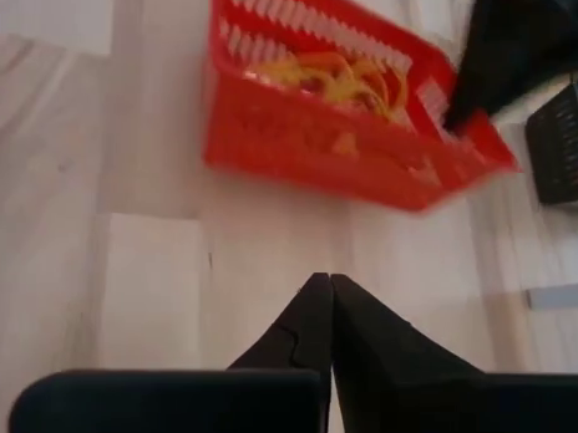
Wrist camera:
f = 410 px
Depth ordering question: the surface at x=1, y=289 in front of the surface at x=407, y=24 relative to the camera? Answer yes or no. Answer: Yes.
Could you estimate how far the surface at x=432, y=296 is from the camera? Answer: Depth: 10.3 inches.
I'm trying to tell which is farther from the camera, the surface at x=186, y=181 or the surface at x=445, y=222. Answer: The surface at x=445, y=222, I'd say.
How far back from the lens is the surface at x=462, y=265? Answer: About 11.1 inches.
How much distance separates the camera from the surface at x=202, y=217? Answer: I'd estimate 7.9 inches.
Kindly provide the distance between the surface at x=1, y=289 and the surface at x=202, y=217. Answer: I'd say 3.4 inches.
